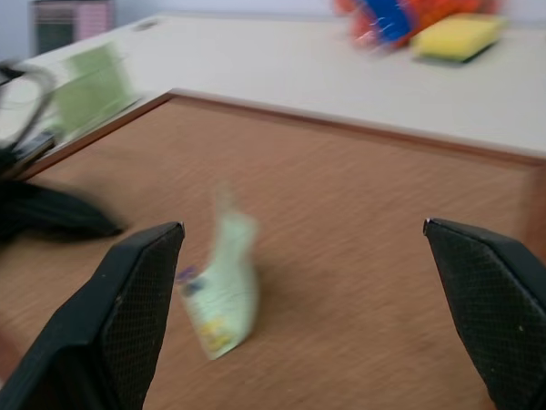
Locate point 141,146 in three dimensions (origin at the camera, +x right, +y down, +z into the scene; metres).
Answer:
(-0.122, -0.055, 0.331)

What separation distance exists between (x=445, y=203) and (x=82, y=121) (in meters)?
0.37

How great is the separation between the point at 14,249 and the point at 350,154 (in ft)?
0.82

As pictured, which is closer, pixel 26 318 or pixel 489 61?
pixel 26 318

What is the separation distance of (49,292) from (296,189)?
0.544ft

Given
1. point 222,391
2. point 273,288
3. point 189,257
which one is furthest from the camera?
point 189,257

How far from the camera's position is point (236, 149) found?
306mm

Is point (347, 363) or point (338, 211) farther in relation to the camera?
point (338, 211)

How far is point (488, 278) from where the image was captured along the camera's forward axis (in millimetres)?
74

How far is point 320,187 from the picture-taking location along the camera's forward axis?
253 mm

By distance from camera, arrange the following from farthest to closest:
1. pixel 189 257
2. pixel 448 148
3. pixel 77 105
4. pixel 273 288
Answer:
pixel 77 105, pixel 448 148, pixel 189 257, pixel 273 288

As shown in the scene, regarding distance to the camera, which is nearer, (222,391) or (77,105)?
(222,391)

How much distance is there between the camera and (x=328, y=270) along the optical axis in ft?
0.64

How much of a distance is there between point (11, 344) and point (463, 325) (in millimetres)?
209

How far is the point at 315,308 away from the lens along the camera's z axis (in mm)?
178

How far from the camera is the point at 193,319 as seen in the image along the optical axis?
0.18m

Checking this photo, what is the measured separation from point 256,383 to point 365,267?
82 mm

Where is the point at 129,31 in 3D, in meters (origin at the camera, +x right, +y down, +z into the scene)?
(-0.302, -0.366, 0.740)

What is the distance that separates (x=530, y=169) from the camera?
23.9 centimetres

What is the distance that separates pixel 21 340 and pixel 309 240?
0.533 ft

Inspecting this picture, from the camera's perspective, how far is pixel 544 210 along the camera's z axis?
210 mm

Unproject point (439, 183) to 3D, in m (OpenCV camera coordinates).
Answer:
(0.112, -0.014, 0.241)

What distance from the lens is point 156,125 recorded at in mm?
362
